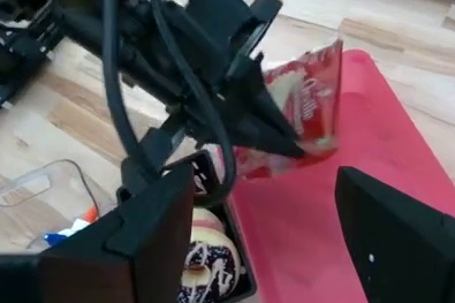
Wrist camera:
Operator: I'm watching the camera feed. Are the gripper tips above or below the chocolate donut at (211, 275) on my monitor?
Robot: above
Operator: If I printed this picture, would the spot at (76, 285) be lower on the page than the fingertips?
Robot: yes
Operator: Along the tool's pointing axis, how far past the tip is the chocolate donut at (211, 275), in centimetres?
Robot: 17.0 centimetres
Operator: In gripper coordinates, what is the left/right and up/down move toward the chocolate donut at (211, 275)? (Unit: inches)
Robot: 1.1 inches left, 7.8 inches down
